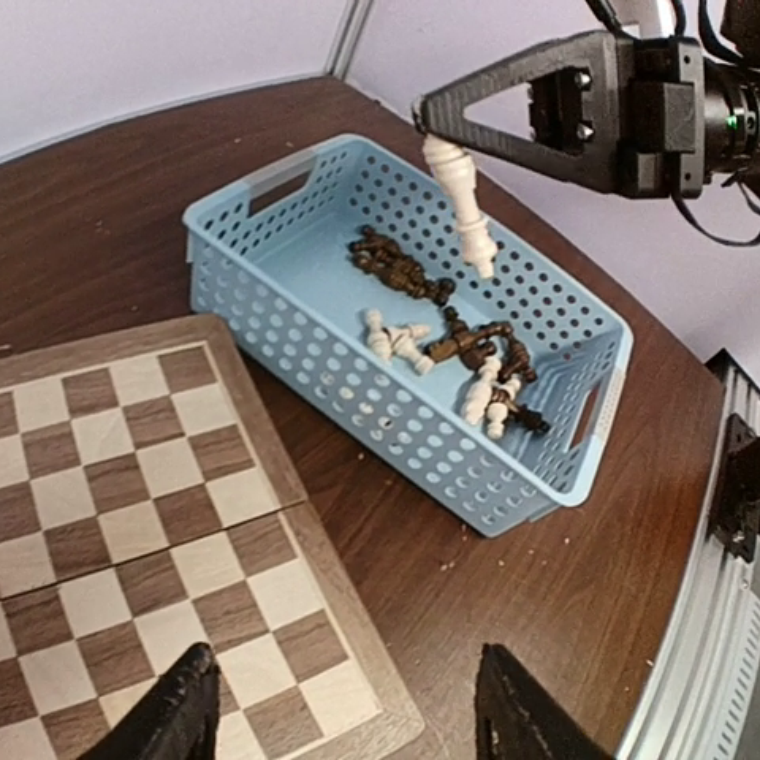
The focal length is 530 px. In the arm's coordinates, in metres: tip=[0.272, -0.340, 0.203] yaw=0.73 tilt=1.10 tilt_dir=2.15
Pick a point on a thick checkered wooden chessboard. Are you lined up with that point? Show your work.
Thick checkered wooden chessboard: pixel (41, 531)
Going straight down, the gripper lands at: (247, 711)
Gap right in the picture ≈ -0.114 m
Gap up in the picture ≈ 0.072 m
Picture right, in the arm's axes = (cos(yaw), sin(yaw)) = (cos(0.73), sin(0.73)) = (0.745, 0.667)
Picture up, in the arm's axes = (-sin(yaw), cos(yaw)) = (-0.667, 0.745)
Move = gap right × picture right + gap up × picture up = -0.114 × (0.745, 0.667) + 0.072 × (-0.667, 0.745) = (-0.133, -0.022) m
Target = tip + move = (0.272, -0.340) + (-0.133, -0.022) = (0.139, -0.362) m
Distance to move = √((-0.133)² + (-0.022)²) = 0.135 m
Lined up (within 0.02 m)? 0.135 ≥ 0.02, so no
